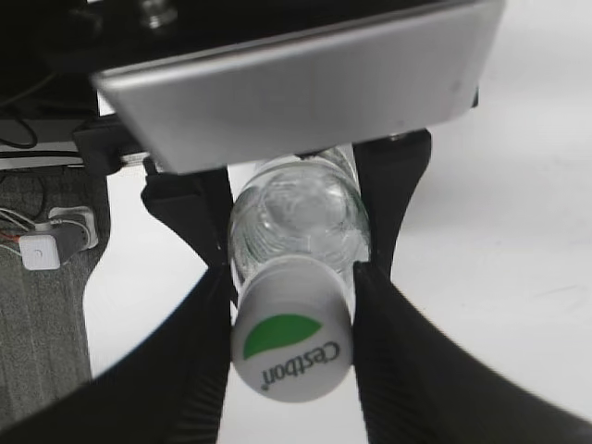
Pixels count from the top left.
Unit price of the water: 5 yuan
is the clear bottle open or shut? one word Shut
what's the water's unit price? The water costs 5 yuan per unit.
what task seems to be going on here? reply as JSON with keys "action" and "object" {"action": "grasping", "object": "bottle"}
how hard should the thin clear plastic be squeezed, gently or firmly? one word Gently
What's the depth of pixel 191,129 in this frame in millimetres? 78
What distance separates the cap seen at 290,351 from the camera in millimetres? 106
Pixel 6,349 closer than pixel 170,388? no
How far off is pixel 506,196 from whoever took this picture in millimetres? 279
